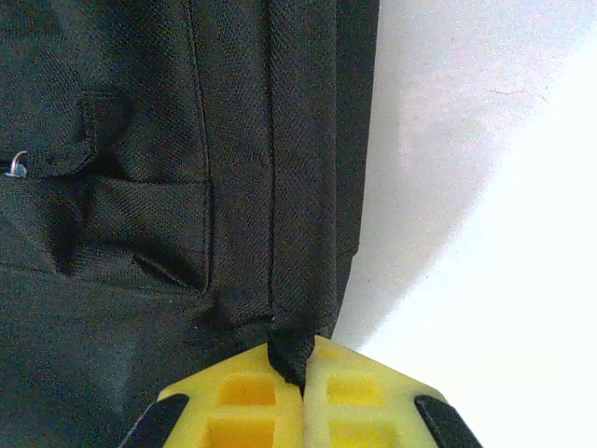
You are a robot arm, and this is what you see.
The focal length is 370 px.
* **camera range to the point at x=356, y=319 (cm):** 17.7
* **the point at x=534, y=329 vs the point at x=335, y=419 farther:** point at x=534, y=329
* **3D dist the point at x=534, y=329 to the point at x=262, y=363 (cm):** 13.0
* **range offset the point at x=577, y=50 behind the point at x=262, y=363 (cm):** 5.3
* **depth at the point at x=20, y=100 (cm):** 16.1
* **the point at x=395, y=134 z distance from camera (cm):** 15.5
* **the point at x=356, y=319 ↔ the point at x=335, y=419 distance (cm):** 12.1
